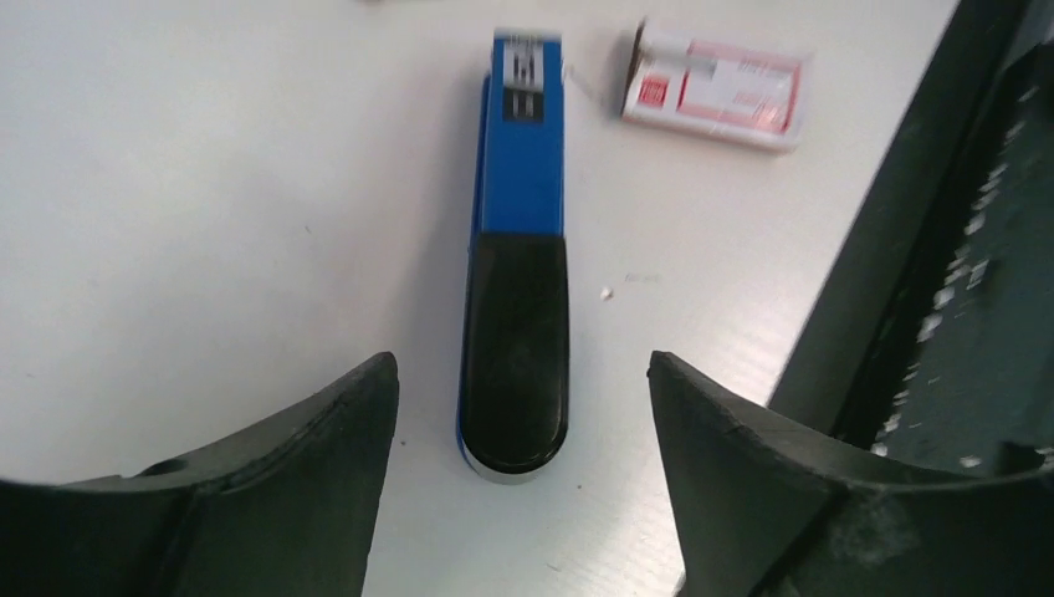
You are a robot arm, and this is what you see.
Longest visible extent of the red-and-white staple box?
67mm
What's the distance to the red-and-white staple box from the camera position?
202mm
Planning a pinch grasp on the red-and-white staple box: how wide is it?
36mm
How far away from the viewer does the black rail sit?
210mm
